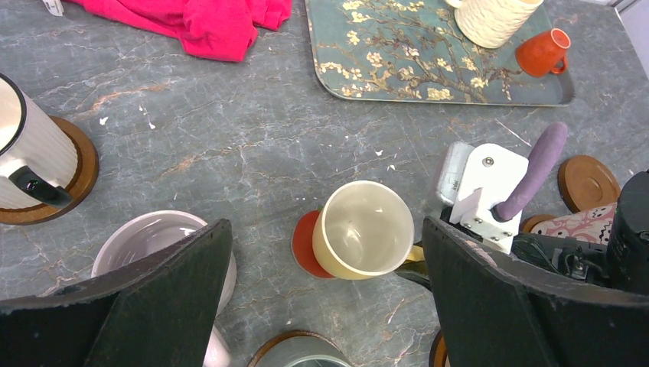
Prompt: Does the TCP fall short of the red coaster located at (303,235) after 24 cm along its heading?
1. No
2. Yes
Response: 1.

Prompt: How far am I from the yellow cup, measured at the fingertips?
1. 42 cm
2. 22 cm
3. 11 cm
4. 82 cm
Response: 2.

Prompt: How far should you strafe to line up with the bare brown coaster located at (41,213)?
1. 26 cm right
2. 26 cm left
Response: 2.

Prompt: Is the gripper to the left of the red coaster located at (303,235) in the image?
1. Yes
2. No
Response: 2.

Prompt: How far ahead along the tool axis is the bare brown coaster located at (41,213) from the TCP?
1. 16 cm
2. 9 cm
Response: 2.

